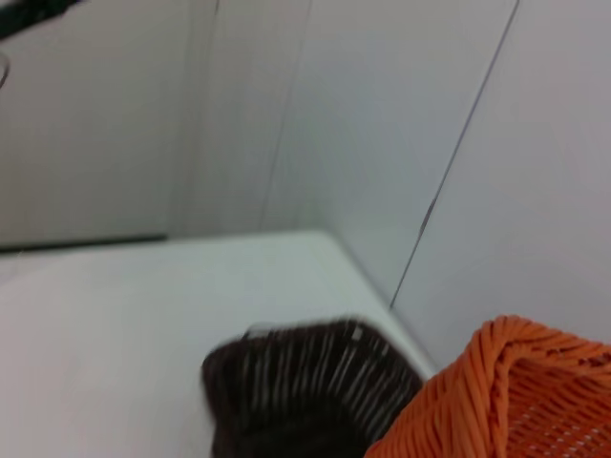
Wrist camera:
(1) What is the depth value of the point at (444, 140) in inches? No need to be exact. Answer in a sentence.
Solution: I'd say 27 inches.
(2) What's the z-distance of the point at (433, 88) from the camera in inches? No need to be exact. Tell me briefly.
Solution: Looks like 27 inches.
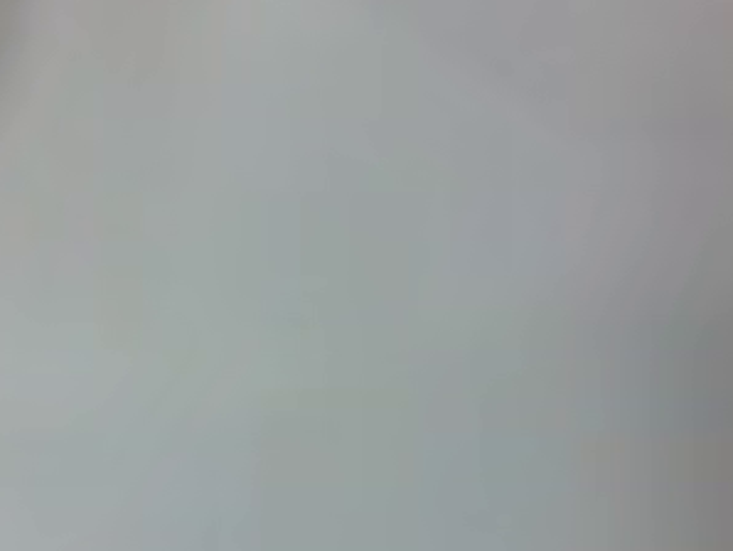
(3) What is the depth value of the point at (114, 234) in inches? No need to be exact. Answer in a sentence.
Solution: I'd say 18 inches.
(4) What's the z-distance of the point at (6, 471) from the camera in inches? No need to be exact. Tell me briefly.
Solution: Looks like 16 inches.
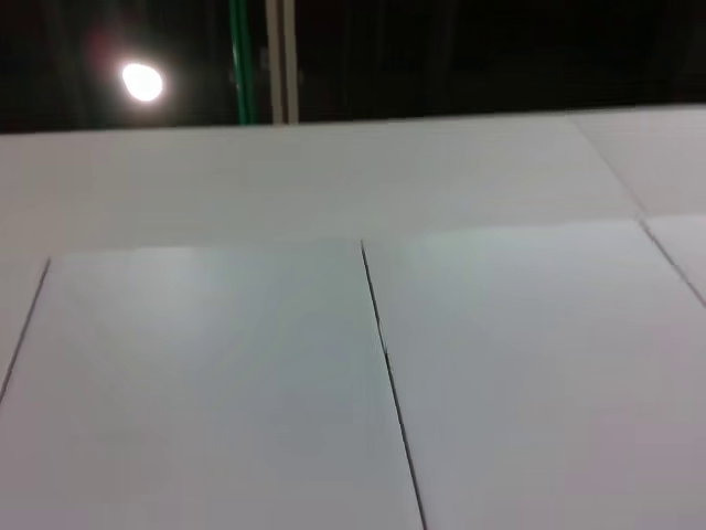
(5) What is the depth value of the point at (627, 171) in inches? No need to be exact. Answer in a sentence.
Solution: I'd say 43 inches.
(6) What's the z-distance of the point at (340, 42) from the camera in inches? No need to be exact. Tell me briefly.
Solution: Looks like 91 inches.
